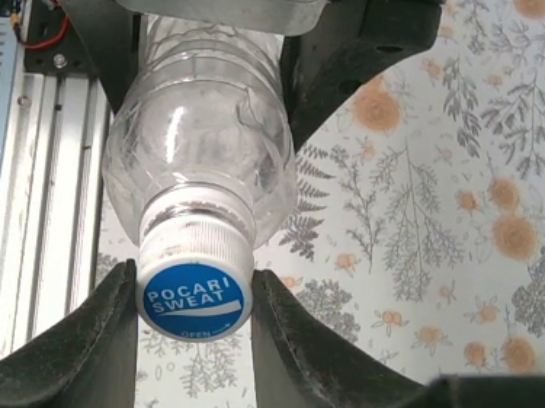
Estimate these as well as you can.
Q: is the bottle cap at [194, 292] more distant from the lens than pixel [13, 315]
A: No.
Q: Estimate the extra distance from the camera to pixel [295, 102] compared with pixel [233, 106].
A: 48 mm.
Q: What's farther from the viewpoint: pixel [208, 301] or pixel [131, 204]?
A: Pixel [131, 204].
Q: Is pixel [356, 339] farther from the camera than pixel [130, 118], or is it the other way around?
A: Pixel [356, 339].
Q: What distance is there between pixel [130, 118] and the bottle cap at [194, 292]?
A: 73 mm.
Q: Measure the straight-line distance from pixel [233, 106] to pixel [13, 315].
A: 377 mm.
